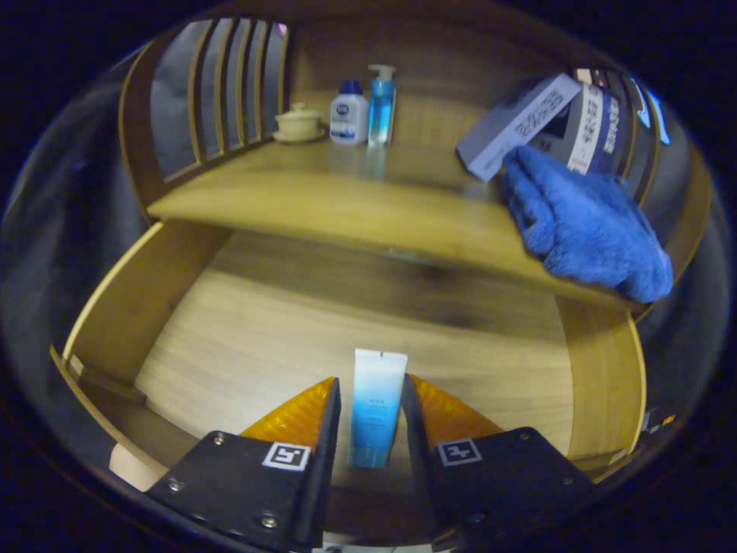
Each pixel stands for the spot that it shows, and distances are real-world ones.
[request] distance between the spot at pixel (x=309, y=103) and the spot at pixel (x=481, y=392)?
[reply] 589 mm
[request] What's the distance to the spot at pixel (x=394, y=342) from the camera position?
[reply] 238 mm
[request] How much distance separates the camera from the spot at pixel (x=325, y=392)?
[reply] 117 mm
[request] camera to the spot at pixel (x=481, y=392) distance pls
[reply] 199 mm
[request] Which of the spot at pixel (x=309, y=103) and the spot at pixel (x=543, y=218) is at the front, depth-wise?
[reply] the spot at pixel (x=543, y=218)
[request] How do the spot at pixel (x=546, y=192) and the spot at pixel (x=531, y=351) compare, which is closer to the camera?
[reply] the spot at pixel (x=546, y=192)
